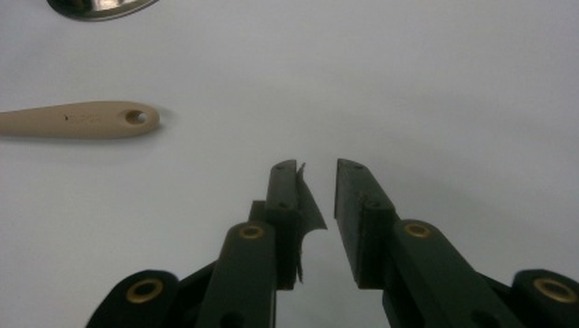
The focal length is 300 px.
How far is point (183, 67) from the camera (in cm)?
21.8
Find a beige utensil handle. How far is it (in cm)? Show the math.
Position in the image: (97, 119)
Endpoints: (79, 103), (79, 137)
Apparent size = 137 − 103 = 34 px
True size ≈ 2.2 cm
Depth = focal length × true size / apparent size = 300 × 2.2 / 34 = 19.4 cm
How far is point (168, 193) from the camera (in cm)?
18.1
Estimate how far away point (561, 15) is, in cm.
19.2
